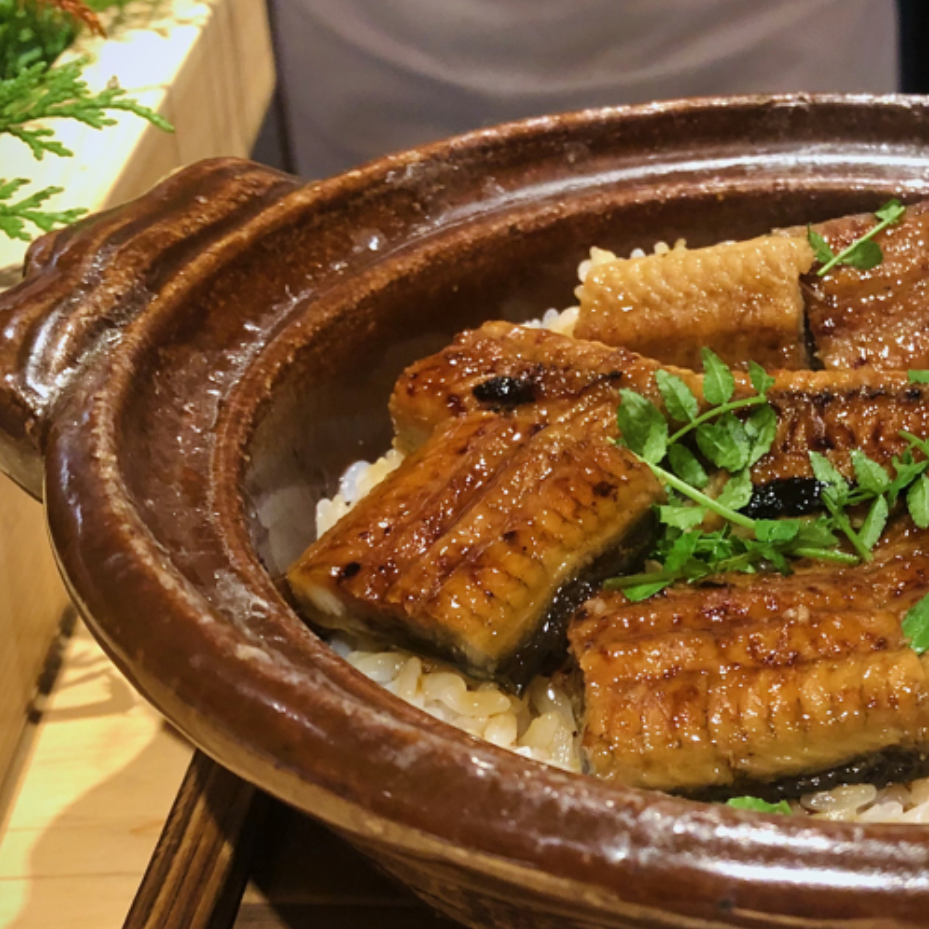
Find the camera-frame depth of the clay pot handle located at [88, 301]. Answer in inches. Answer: 12.2 inches, roughly.
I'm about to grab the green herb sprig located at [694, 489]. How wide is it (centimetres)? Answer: I'd put it at 3.8 centimetres.
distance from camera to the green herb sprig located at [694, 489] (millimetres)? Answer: Its depth is about 311 millimetres.
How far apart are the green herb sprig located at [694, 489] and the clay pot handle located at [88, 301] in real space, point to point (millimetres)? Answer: I get 114 millimetres.
